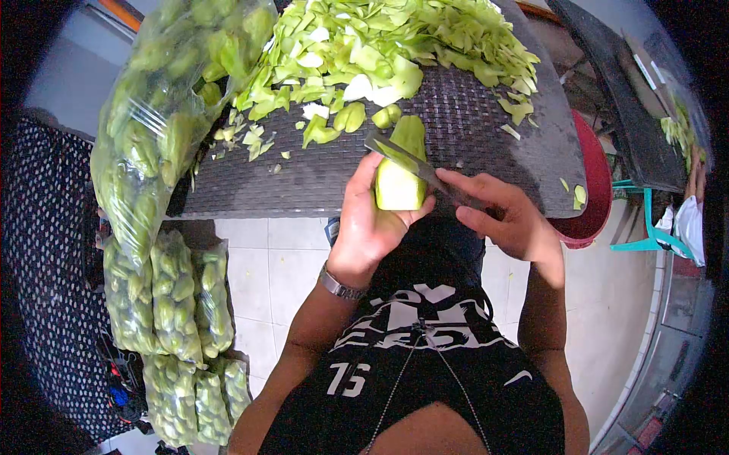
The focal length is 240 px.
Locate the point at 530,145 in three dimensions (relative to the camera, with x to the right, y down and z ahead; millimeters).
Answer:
(296, -142, 318)

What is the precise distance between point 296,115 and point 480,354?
1.524 ft

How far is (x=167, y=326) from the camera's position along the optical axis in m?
0.667

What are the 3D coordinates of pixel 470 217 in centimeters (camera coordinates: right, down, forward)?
(11.9, -1.0, 24.2)

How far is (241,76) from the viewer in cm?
36.4

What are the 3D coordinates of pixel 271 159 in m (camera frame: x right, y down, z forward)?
(-0.161, -0.117, 0.380)

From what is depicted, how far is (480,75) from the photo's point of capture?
325mm

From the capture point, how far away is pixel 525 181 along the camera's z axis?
31.9 centimetres

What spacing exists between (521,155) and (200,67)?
57.6cm

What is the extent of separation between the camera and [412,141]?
262 mm

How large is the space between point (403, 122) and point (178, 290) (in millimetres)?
1068

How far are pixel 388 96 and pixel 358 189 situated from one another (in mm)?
205

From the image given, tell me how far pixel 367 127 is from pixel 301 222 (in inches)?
32.21

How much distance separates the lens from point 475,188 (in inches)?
9.27

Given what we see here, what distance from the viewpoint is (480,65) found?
12.56 inches

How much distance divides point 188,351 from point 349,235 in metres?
1.037

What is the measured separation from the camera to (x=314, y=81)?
0.366 meters

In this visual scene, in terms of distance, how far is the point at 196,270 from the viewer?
916 millimetres
